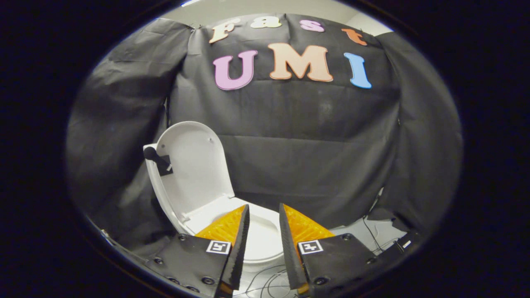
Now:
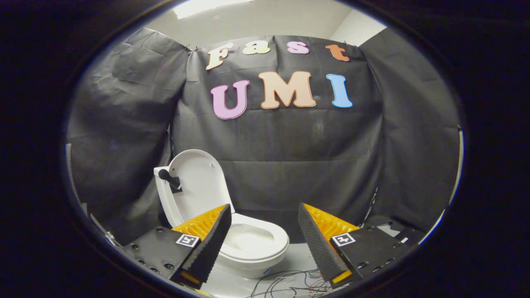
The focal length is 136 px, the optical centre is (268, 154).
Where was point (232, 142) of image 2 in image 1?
[235, 116]
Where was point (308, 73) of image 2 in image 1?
[324, 49]
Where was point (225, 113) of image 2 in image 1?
[228, 83]
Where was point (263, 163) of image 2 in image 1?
[269, 140]
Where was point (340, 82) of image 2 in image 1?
[359, 62]
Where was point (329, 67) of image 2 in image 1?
[347, 47]
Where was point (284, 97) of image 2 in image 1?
[297, 68]
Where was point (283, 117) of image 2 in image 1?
[295, 90]
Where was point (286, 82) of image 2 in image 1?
[300, 54]
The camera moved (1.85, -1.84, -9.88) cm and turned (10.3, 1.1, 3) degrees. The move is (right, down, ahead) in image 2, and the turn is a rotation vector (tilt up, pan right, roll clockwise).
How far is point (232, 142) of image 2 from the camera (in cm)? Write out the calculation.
In image 1: (235, 116)
Lens distortion: too large to triangulate
Estimated depth ≈ 87.8 cm
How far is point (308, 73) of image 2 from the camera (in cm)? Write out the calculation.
In image 1: (324, 49)
Lens distortion: too large to triangulate
Estimated depth ≈ 69.6 cm
